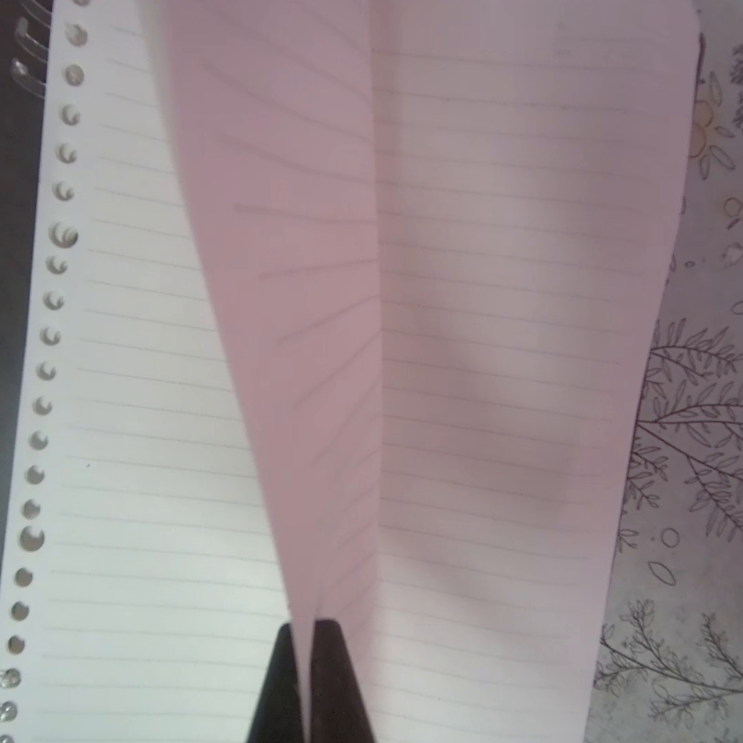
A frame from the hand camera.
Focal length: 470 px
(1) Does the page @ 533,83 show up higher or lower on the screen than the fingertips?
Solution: In the image, the page @ 533,83 appears higher than the fingertips.
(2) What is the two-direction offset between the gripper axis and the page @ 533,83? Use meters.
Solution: The gripper should go 0.059 m right and 0.101 m up.
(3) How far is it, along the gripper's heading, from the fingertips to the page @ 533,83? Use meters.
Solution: 0.086 m ahead.
